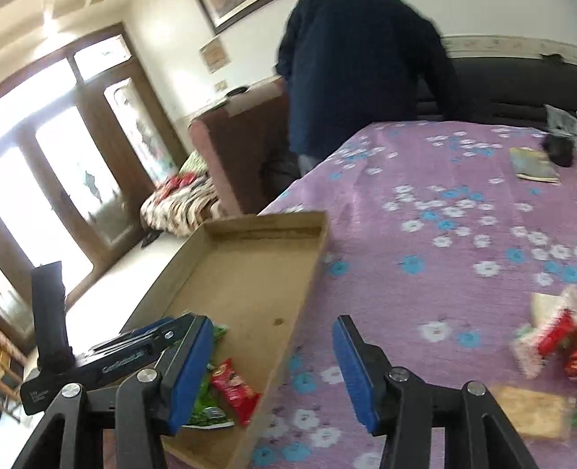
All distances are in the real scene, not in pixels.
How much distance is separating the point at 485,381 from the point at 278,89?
1661mm

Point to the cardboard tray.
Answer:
(310, 269)

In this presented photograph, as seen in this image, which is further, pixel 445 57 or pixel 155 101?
pixel 155 101

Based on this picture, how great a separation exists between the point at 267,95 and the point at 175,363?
62.19 inches

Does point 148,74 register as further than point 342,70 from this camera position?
Yes

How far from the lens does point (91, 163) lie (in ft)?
7.52

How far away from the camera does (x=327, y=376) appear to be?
0.674ft

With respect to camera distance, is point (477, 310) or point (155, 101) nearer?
point (477, 310)

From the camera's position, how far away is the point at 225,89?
7.451 feet

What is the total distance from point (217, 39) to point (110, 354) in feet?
8.45

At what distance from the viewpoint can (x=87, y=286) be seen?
2319 millimetres

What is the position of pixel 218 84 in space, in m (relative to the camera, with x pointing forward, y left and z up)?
(2.272, 0.644, 1.446)

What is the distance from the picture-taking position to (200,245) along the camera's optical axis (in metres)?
0.40

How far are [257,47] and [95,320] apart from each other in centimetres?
261.0

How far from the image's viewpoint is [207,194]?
5.844 ft

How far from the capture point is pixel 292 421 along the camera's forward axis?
0.18 metres

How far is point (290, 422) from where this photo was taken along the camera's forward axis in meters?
0.18

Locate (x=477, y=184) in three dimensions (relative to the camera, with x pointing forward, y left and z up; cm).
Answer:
(33.1, -28.2, 7.9)
